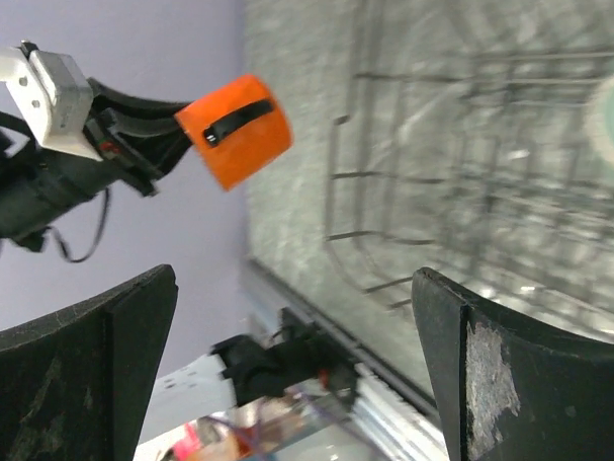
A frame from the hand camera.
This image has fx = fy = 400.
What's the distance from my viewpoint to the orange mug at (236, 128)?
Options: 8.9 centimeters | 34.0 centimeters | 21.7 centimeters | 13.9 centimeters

34.0 centimeters

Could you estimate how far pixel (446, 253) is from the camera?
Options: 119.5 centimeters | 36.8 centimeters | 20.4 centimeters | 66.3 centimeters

36.8 centimeters

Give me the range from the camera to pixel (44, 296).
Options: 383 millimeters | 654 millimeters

654 millimeters

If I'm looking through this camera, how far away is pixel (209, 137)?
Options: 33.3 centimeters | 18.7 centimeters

33.3 centimeters

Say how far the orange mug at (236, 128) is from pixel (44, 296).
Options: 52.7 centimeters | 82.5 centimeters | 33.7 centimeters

52.7 centimeters

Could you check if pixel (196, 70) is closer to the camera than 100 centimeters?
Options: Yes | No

Yes

